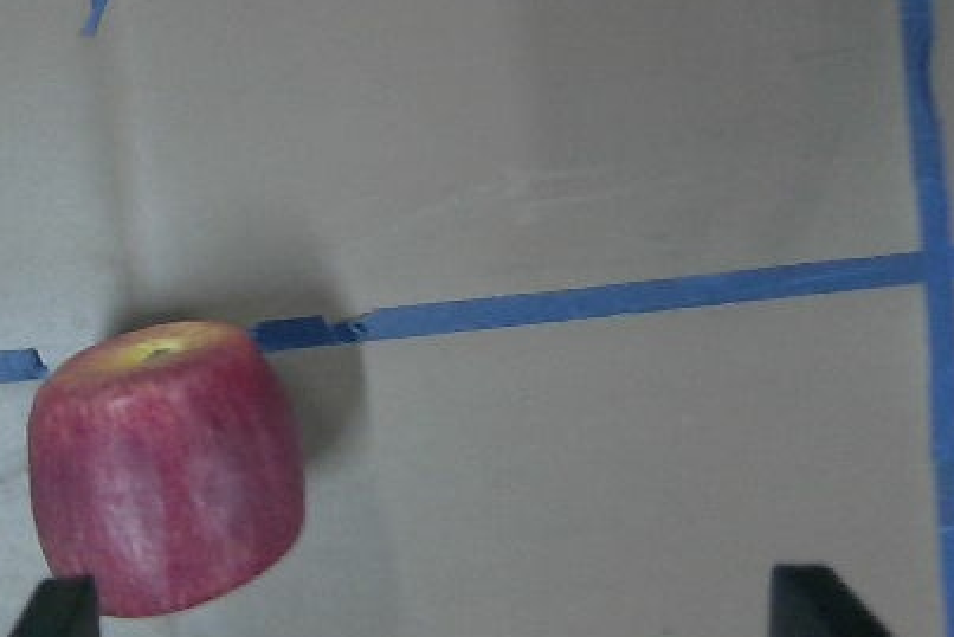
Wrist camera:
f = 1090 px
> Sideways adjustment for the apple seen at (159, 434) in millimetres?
61 mm to the left
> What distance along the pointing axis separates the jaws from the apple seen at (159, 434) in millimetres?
~122 mm
